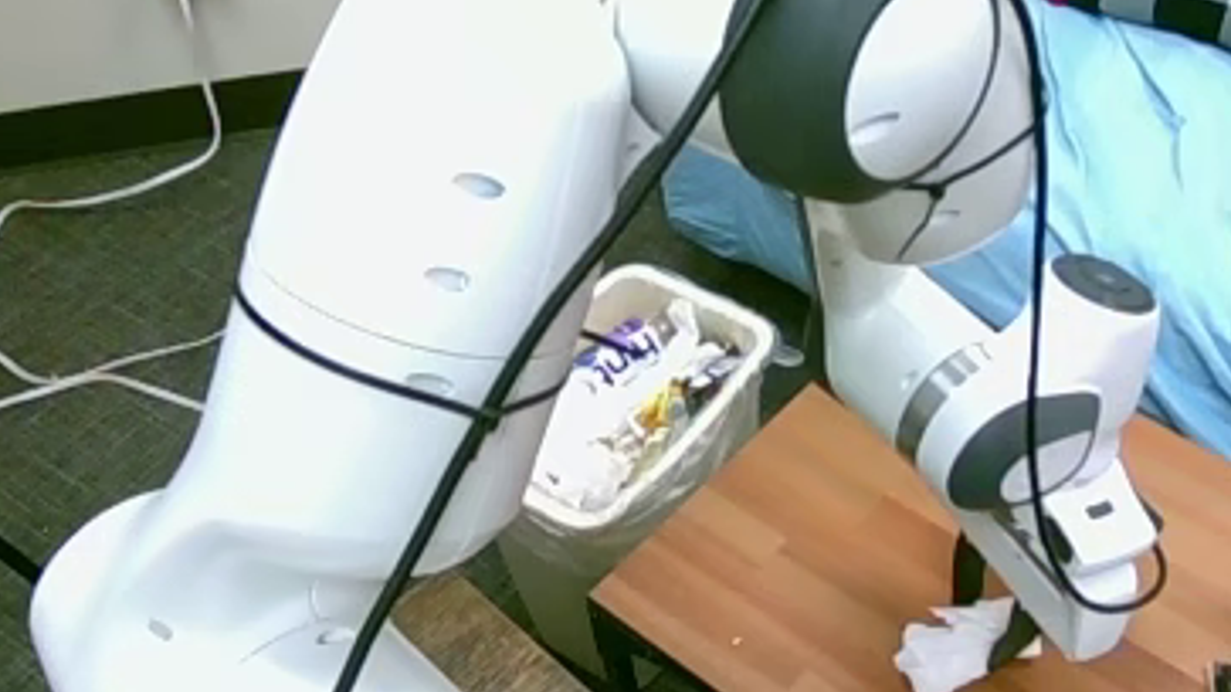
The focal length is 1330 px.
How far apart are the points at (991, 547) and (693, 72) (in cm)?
59.5
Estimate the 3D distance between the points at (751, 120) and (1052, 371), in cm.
40.0
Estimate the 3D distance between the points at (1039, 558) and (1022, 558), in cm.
1.7
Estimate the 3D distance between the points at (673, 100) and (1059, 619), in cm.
56.2
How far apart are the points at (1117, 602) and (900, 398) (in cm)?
21.3
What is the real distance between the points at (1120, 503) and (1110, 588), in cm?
5.5
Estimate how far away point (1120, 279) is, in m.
0.794
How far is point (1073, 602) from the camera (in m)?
0.865
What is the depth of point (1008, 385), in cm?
75.3
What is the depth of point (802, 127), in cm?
39.7
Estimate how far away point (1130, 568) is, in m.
0.862
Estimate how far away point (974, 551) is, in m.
0.979
